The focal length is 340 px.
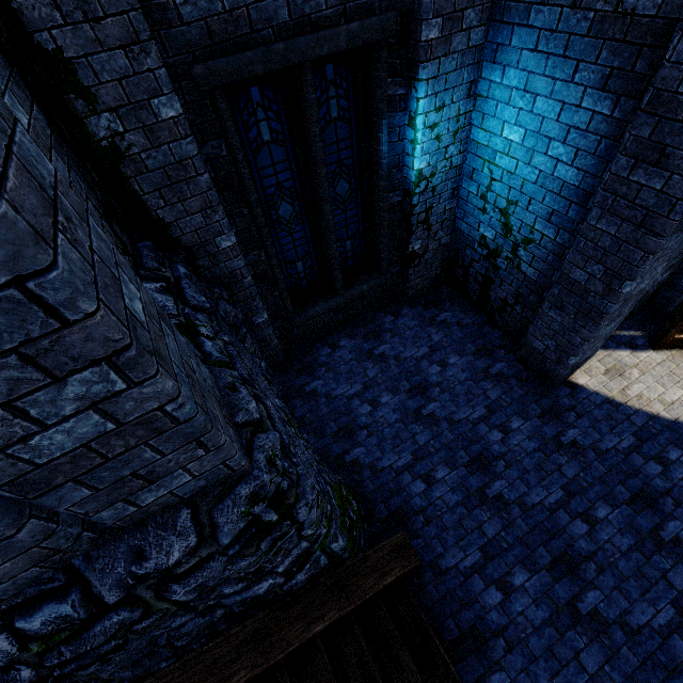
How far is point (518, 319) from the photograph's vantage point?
20.2 ft

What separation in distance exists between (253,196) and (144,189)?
1.24 meters

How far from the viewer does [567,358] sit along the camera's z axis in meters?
5.18

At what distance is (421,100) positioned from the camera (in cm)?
443

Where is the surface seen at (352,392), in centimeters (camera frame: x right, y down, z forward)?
(20, 91, 616)

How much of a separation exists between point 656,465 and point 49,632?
6898 millimetres

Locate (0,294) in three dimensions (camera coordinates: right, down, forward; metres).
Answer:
(-0.93, -0.13, 0.93)

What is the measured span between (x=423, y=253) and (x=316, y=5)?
3.92m

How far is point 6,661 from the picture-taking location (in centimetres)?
201

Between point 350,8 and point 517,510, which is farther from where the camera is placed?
point 517,510

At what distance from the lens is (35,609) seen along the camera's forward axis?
6.48ft

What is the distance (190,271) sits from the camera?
4.12 m

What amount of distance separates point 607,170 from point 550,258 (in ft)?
4.49

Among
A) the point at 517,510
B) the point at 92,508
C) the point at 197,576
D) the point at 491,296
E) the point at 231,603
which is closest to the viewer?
the point at 92,508

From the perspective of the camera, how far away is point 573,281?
4504mm

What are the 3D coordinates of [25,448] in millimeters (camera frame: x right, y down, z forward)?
(-1215, 412, 1312)

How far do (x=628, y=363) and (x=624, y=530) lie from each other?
285 centimetres

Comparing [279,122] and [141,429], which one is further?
[279,122]

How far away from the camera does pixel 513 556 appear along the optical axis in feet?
14.5

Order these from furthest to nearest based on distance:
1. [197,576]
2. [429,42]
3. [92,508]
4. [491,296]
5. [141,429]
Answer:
1. [491,296]
2. [429,42]
3. [197,576]
4. [92,508]
5. [141,429]

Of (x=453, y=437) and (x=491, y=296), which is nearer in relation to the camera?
(x=453, y=437)

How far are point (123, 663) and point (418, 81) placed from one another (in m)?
6.58

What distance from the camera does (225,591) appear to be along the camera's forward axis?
279 centimetres
